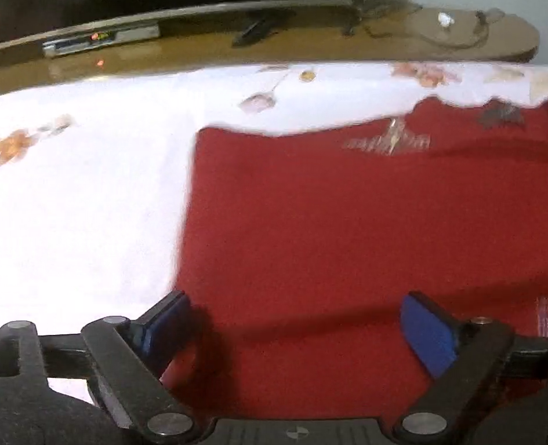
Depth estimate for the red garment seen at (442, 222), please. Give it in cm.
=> 21.3 cm or so.
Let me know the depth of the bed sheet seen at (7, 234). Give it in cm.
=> 23.4 cm, roughly.
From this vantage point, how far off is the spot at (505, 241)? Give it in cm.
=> I'd estimate 19.6 cm.
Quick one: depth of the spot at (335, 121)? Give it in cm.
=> Estimated at 31.7 cm.
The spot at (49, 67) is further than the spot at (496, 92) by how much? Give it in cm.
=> The spot at (49, 67) is 45.2 cm farther back.
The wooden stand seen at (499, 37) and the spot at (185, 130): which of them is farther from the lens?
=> That would be the wooden stand seen at (499, 37).
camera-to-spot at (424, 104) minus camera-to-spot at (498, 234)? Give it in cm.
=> The spot at (424, 104) is 10.8 cm farther back.
